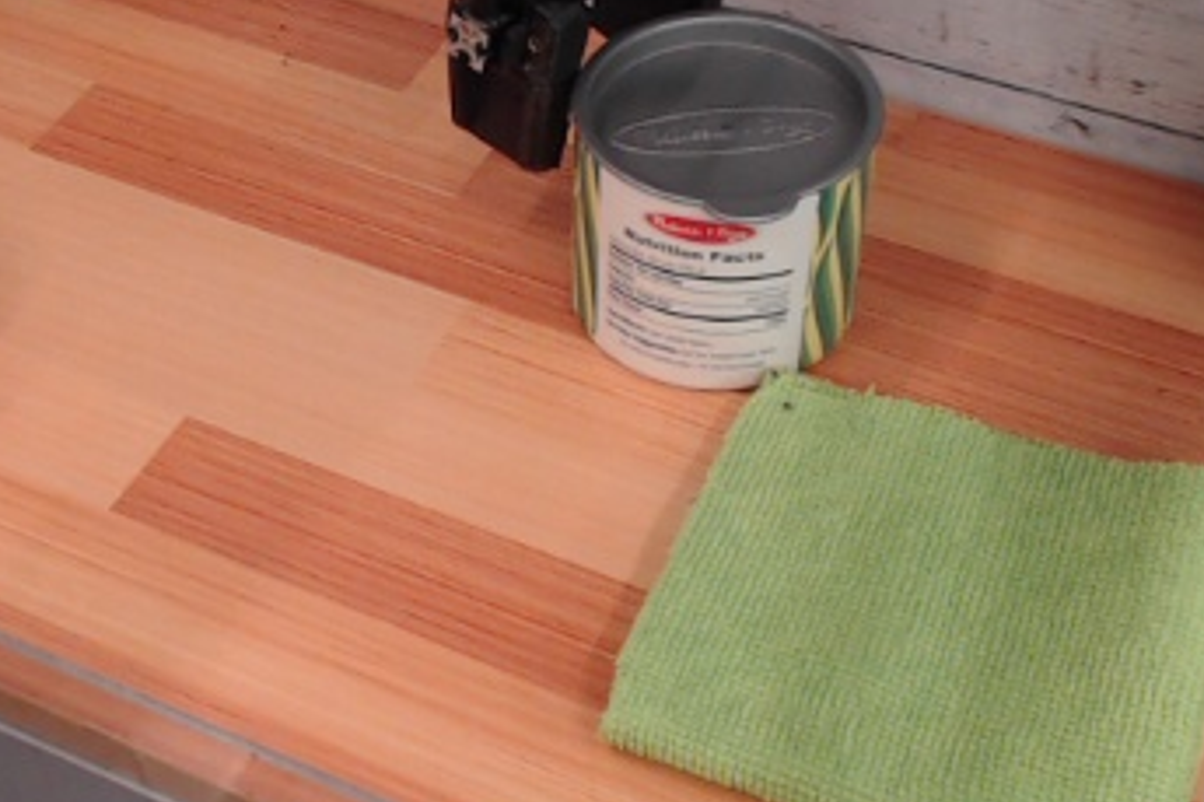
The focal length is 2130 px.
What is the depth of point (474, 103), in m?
0.48
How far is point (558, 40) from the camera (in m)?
0.44
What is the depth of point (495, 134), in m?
0.48
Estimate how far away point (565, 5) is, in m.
0.44
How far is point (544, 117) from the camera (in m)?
0.46
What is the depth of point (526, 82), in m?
0.45
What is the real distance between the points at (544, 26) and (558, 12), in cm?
0.4
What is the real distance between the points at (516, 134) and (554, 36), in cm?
3.9
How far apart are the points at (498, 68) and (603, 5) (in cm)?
6.2
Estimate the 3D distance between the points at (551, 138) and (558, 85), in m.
0.02
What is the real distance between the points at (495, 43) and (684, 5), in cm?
7.9
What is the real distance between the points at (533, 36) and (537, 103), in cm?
1.8
